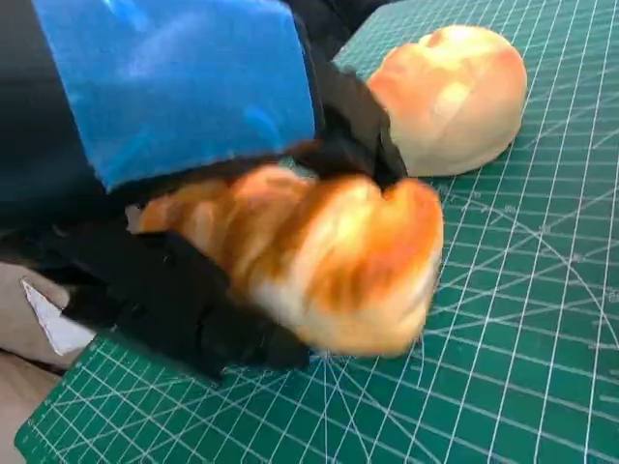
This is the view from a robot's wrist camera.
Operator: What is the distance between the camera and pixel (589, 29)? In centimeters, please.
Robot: 20.9cm.
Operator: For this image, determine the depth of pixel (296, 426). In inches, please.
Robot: 4.8in.
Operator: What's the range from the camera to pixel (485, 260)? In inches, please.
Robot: 5.4in.
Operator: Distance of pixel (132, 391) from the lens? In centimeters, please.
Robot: 16.1cm.
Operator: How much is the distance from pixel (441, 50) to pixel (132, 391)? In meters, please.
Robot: 0.187m.
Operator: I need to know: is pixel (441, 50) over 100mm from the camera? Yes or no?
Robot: Yes.
